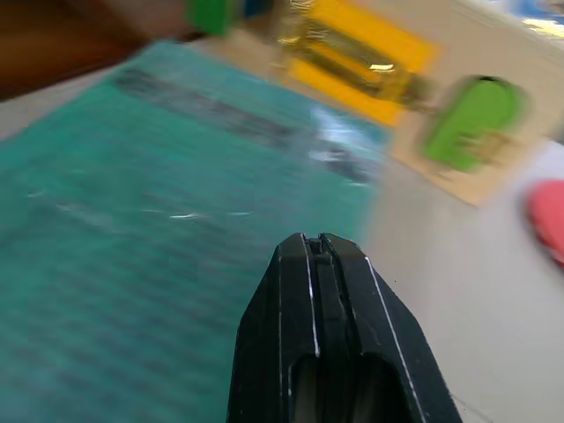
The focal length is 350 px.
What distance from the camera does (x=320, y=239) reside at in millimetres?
88

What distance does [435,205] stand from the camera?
9.90 inches

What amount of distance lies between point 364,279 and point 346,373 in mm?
19

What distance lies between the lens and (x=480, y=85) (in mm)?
194

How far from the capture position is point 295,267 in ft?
0.232

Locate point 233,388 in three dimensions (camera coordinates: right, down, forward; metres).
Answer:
(-0.007, 0.028, 0.054)

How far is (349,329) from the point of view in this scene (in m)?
0.061

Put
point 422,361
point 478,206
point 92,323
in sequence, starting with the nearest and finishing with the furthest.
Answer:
point 422,361 → point 92,323 → point 478,206

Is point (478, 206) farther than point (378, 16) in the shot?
Yes

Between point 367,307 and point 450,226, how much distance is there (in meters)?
0.212

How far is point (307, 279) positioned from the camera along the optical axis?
0.068m

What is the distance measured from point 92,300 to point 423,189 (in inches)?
8.93

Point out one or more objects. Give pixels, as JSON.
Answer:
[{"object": "teal cover", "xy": [133, 230]}]

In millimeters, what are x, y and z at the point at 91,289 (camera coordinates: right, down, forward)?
(-58, 25, 108)

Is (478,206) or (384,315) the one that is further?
(478,206)

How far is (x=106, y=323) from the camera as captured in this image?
103mm

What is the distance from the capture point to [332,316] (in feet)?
0.205
